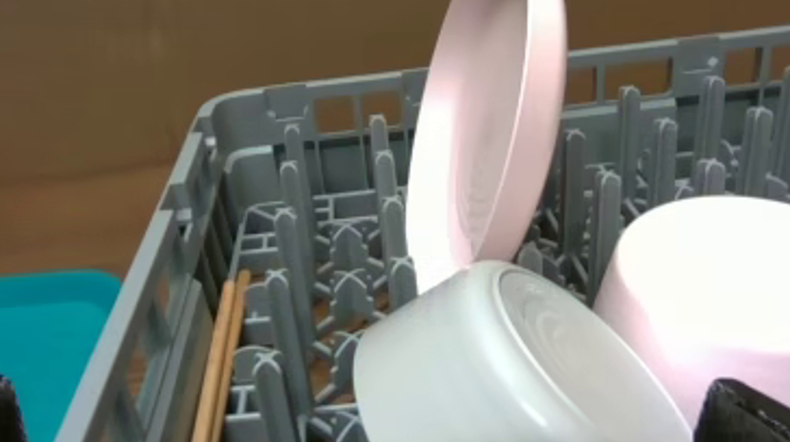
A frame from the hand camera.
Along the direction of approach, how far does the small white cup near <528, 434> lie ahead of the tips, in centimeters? I'd say 6.0 cm.
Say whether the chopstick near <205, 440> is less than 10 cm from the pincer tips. No.
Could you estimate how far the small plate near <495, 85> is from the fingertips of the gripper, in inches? Estimated at 11.1 in.
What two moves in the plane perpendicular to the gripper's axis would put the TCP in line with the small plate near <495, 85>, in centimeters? You'd move 6.9 cm right and 4.4 cm down.
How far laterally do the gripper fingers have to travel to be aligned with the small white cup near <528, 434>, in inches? Close to 1.7 in right.
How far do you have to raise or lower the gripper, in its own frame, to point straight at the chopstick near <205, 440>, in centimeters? Go 16.4 cm down.
